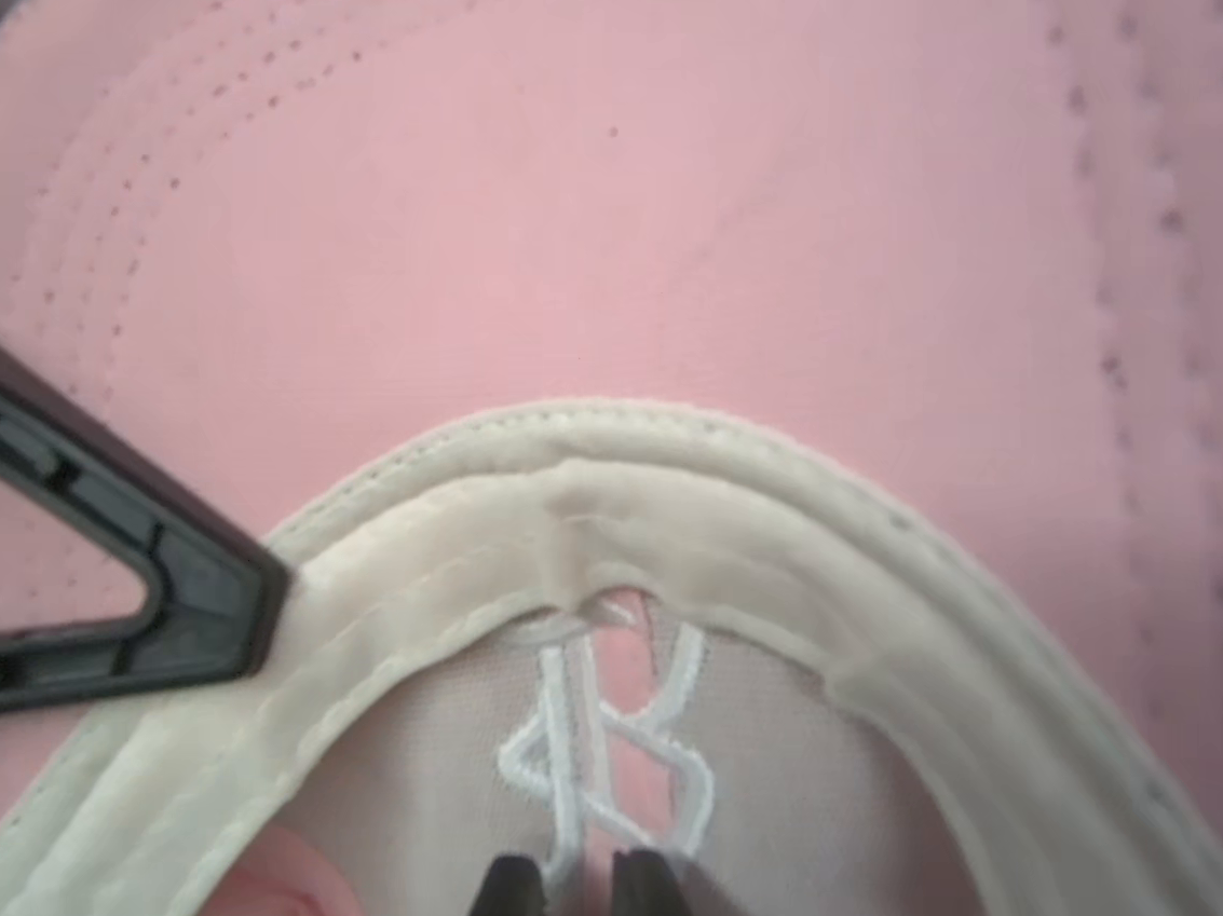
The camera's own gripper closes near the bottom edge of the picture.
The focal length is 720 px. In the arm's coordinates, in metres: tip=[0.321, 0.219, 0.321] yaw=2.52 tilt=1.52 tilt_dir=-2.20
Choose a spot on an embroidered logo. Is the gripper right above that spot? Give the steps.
Embroidered logo: pixel (603, 734)
Where the gripper would land: (547, 890)
Error right in the image ~ 0.004 m
Error up in the image ~ 0.007 m
Image right, in the arm's axes = (cos(yaw), sin(yaw)) = (cos(2.52), sin(2.52)) = (-0.813, 0.582)
Image up, in the arm's axes = (-sin(yaw), cos(yaw)) = (-0.582, -0.813)
Move = error right * image right + error up * image up = 0.004 * (-0.813, 0.582) + 0.007 * (-0.582, -0.813) = (-0.007, -0.003) m
Goal = tip + move = (0.321, 0.219) + (-0.007, -0.003) = (0.314, 0.216) m
Distance to move = sqrt((-0.007)**2 + (-0.003)**2) = 0.008 m
Lined up (within 0.02 m)? 0.008 < 0.02, so yes
